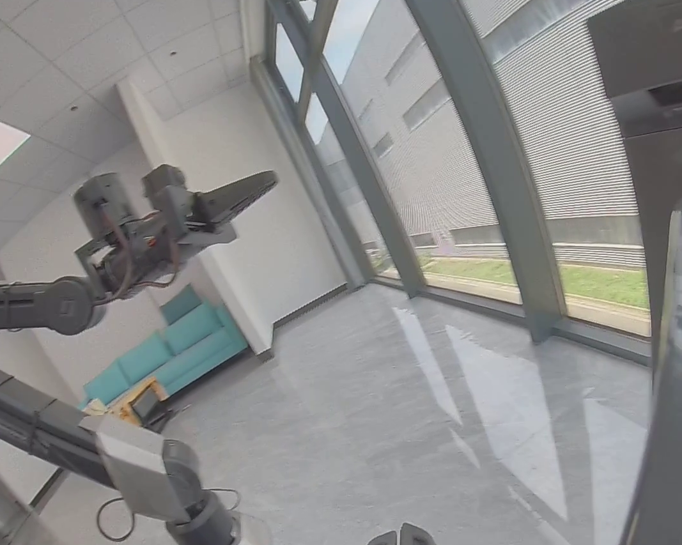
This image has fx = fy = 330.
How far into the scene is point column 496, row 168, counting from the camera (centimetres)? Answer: Approx. 111 cm.
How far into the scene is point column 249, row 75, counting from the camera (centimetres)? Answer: Approx. 400 cm.
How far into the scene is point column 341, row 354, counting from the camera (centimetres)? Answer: Approx. 224 cm.
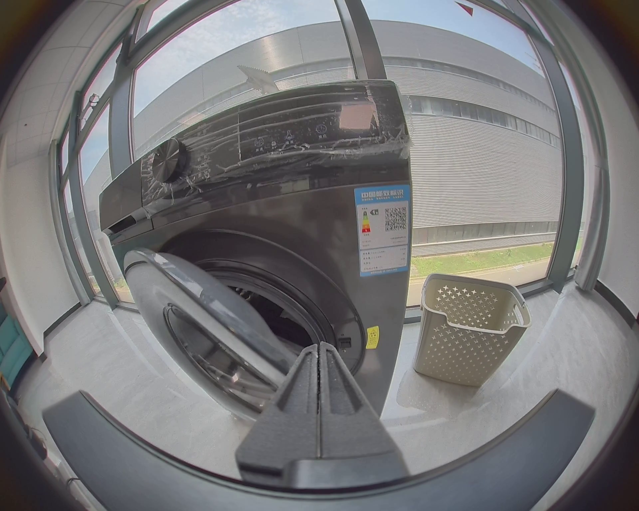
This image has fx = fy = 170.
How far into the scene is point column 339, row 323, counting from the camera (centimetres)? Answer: Approx. 27 cm.
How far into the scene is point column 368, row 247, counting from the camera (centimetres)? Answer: Approx. 21 cm.
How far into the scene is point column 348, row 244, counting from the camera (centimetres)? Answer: Approx. 21 cm.
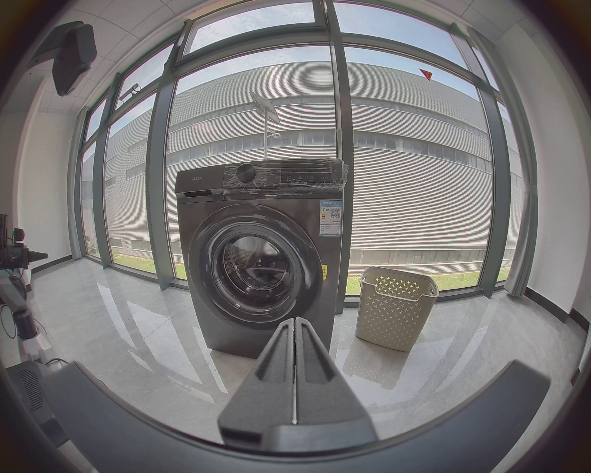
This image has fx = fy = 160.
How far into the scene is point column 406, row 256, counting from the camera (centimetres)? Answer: Approx. 101 cm.
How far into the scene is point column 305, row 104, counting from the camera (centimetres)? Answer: Approx. 92 cm.
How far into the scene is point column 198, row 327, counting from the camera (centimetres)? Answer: Approx. 82 cm.
